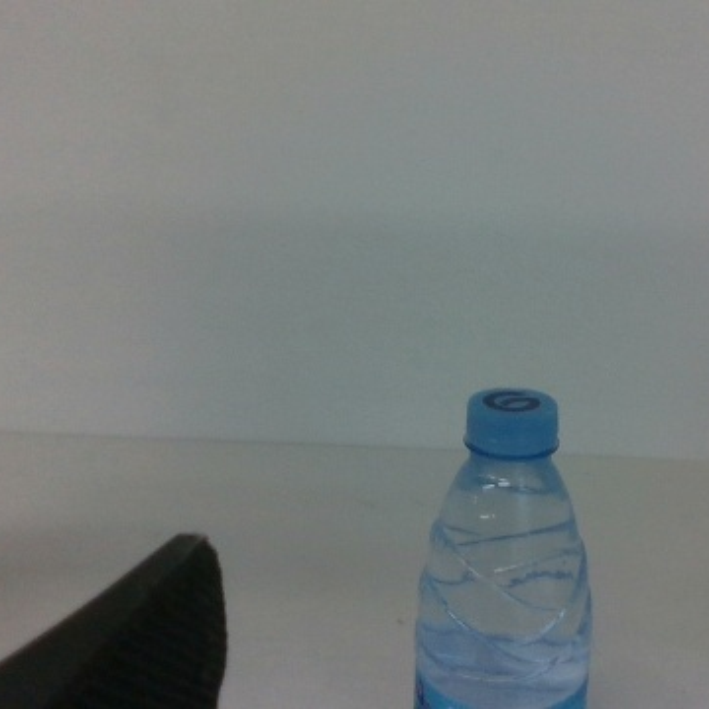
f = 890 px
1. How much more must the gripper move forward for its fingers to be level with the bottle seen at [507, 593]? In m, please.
0.152 m
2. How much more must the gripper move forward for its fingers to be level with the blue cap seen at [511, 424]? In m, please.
0.171 m
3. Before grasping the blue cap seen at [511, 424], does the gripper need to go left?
no
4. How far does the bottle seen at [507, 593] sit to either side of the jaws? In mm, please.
right by 15 mm
